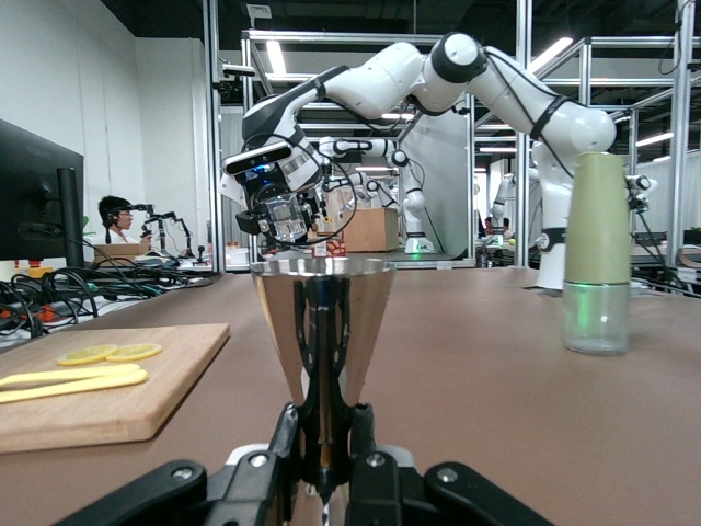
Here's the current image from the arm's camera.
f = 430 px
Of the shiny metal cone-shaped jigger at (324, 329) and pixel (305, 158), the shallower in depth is the shiny metal cone-shaped jigger at (324, 329).
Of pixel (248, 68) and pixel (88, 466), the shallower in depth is pixel (88, 466).
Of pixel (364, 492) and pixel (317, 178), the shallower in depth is pixel (364, 492).
